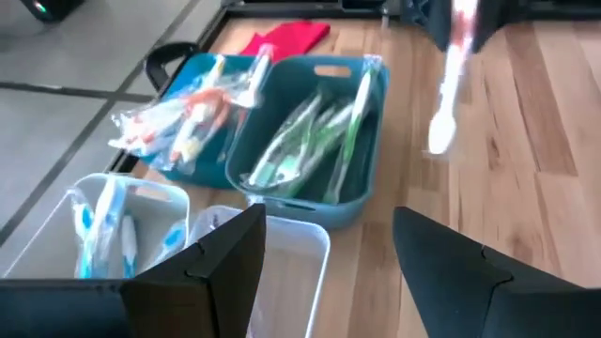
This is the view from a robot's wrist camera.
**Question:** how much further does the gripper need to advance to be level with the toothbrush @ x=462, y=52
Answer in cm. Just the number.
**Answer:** 8.7

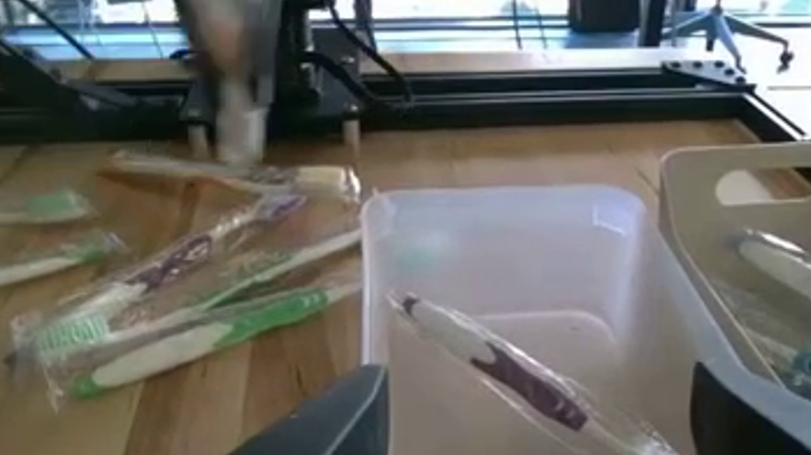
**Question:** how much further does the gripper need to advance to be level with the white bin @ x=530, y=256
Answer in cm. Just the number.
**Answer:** 24.3

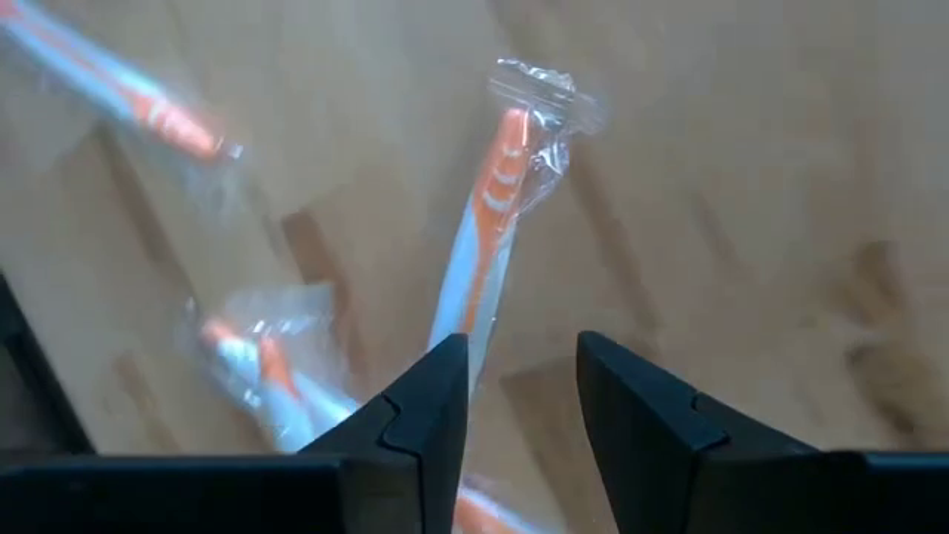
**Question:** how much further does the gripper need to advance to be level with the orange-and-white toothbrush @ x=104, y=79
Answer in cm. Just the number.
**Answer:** 6.0

